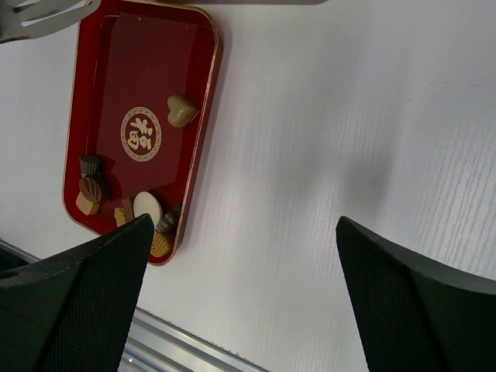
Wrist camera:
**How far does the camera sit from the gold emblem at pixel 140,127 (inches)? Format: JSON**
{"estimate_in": 12.2}

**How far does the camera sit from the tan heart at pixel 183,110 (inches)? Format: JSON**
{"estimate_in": 10.8}

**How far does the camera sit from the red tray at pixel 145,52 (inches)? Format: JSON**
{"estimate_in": 11.7}

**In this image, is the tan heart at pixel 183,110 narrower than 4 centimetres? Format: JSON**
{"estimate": true}

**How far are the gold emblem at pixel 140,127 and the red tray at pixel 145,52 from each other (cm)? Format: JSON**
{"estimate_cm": 7.3}

